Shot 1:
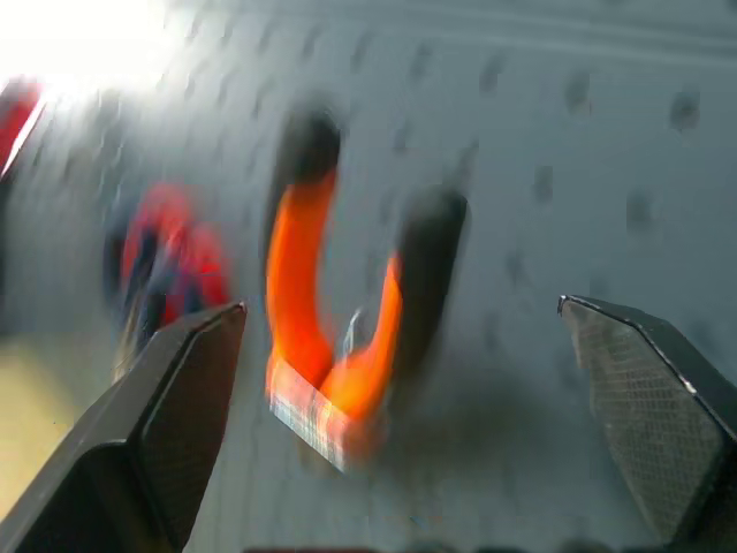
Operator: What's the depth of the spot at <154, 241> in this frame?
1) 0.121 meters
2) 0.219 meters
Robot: 2
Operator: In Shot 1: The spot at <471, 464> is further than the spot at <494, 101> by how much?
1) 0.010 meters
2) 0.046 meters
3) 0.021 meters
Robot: 3
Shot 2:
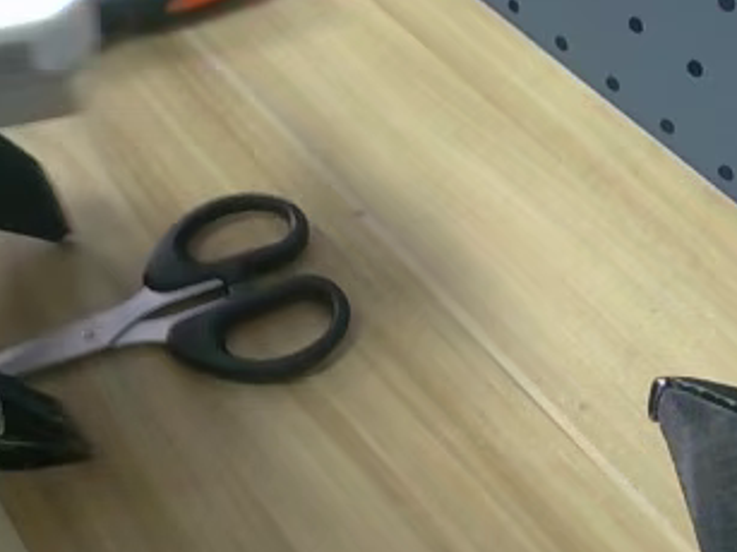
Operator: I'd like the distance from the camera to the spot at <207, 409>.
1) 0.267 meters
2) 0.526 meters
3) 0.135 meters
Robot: 1
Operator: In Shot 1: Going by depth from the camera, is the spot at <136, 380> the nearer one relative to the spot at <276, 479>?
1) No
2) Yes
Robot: 2
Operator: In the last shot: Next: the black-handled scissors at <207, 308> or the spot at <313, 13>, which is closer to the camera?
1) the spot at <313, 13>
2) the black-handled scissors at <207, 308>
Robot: 2
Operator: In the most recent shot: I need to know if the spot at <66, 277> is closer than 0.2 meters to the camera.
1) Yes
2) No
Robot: 2
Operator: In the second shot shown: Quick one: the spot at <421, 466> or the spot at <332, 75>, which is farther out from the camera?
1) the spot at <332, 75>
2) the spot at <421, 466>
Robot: 1
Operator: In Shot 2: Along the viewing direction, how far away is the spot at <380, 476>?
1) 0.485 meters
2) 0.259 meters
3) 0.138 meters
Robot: 2
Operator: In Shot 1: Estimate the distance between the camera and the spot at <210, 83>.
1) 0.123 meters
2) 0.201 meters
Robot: 2
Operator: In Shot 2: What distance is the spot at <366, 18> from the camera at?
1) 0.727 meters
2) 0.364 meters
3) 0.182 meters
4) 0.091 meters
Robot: 2
